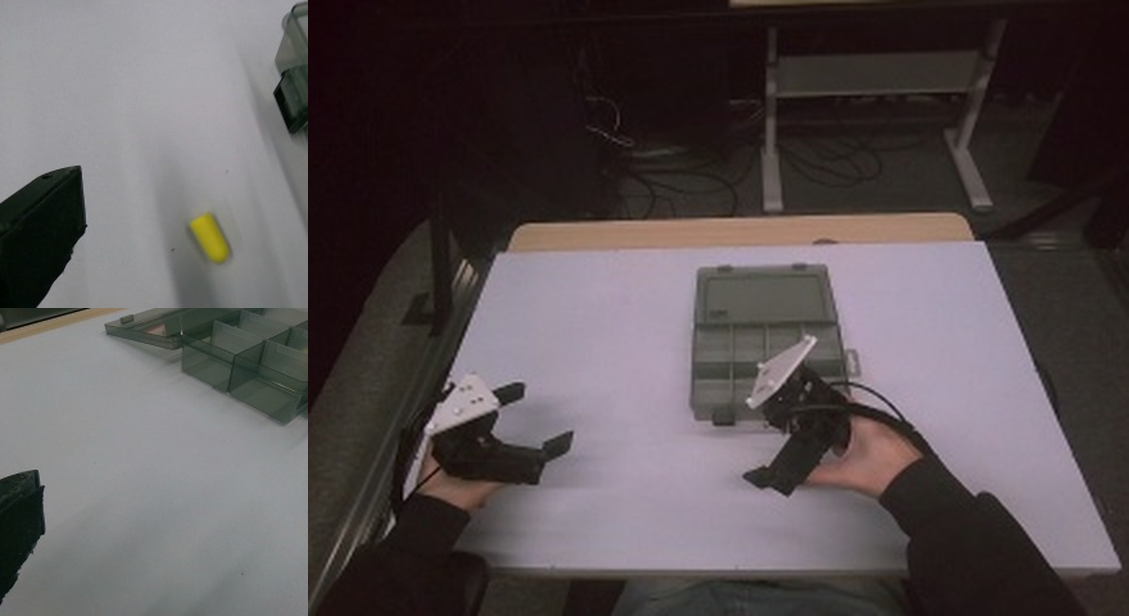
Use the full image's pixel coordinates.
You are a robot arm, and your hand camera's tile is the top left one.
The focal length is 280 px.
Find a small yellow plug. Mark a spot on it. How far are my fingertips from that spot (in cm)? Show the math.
Where the fingertips would meet: at (214, 170), depth ≈ 11.2 cm
Small yellow plug: at (210, 238), depth ≈ 13.6 cm
Ahead = object depth − fingertip depth = 13.6 − 11.2 = 2.4 cm
Right of the fingertips ≈ 0.0 cm
Down from the fingertips ≈ 3.5 cm
Straight-line distance = √(ahead² + right² + down²) = √(2.4² + 0.0² + 3.5²) = 4.2 cm
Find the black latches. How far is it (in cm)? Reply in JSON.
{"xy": [290, 100], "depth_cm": 14.1}
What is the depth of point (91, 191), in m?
0.16
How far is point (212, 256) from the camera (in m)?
0.14
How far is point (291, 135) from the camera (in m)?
0.16
